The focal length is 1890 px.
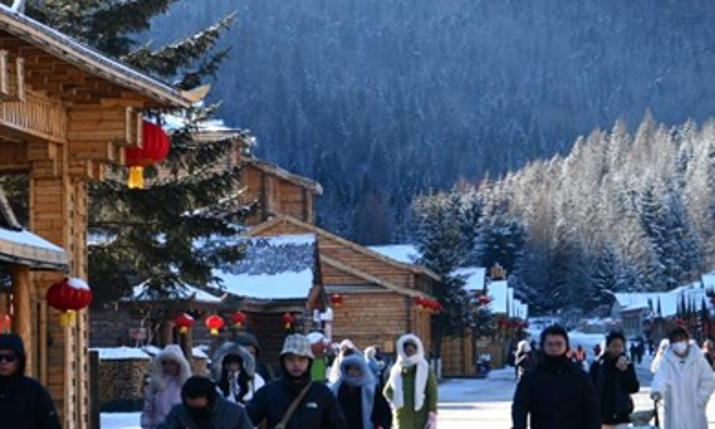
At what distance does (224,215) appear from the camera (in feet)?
121

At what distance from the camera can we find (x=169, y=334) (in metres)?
49.2

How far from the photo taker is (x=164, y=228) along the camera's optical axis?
3577 centimetres

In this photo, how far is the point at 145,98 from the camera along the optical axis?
98.7 feet

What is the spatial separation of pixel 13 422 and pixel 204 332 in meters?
49.4

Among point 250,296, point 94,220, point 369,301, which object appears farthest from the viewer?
point 369,301

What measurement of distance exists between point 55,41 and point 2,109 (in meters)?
2.00

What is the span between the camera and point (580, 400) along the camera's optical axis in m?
13.0

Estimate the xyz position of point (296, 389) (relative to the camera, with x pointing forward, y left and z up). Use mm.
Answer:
(13206, 428, -1222)

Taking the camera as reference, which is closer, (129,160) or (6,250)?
(6,250)

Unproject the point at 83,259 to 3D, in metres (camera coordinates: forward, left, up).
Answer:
(30.98, 4.44, -0.73)

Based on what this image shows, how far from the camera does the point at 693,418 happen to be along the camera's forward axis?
63.0ft

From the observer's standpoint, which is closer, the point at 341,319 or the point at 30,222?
the point at 30,222

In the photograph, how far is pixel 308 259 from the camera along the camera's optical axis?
208 ft

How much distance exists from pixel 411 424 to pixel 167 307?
83.3 feet

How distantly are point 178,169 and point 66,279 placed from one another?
8.42 m

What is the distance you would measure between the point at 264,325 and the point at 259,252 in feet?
8.16

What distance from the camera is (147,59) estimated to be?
3482 centimetres

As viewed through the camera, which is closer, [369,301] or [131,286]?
[131,286]

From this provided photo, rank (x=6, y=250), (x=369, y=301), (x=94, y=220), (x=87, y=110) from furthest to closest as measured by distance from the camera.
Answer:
1. (x=369, y=301)
2. (x=94, y=220)
3. (x=87, y=110)
4. (x=6, y=250)

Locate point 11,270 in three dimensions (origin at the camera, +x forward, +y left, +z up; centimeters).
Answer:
(2429, 438, -71)

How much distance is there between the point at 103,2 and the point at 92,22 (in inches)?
26.2

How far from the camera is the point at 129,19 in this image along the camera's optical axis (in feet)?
112
